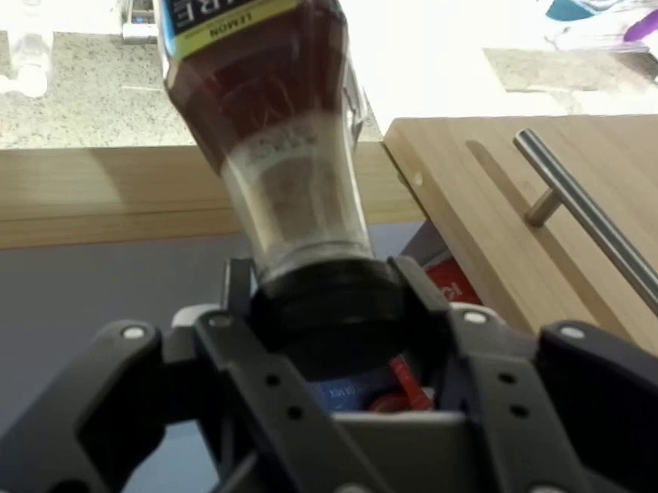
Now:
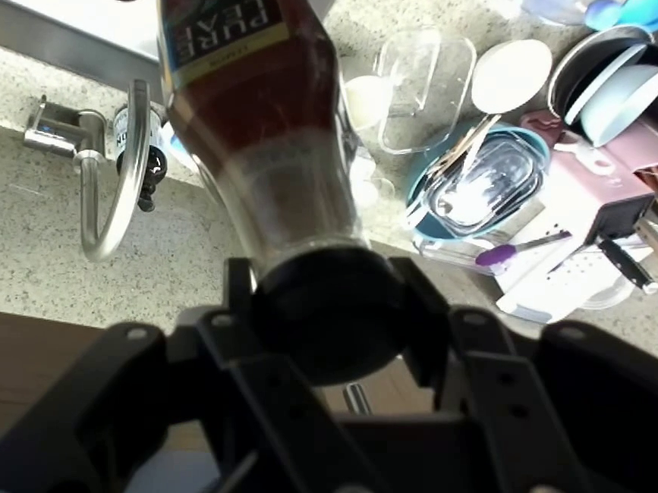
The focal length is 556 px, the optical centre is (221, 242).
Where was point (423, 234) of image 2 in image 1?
[555, 21]
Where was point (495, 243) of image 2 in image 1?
[645, 10]
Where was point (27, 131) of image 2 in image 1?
[124, 28]
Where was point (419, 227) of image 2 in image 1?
[549, 13]
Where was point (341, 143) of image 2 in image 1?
moved
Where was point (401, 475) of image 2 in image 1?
on the gripper
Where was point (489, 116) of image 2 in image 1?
out of view
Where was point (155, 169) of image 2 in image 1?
hidden
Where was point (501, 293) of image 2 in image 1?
out of view
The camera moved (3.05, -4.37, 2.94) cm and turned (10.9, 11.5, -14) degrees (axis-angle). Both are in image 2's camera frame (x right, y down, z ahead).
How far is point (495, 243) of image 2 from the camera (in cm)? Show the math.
In image 1: (645, 10)
Lens distortion: small
Without the rotation = (645, 10) rotated by (-10.9, -11.5, 14) degrees = (502, 224)
Parallax in y = 224 - 243 = -19 px
Pixels from centre = 224 - 242 = -18 px
Depth = (focal length * move down - pixels from centre * move ahead) / parallax = (556 * (-4.37) - (-18) * 2.94) / (-19) = (-2429.72 - (-52.92)) / (-19) = -2376.8 / (-19) = 125.1 cm
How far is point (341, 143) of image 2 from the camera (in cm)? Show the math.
In image 1: it moved, so can't triangulate
Depth by eye ≈ 16.3 cm
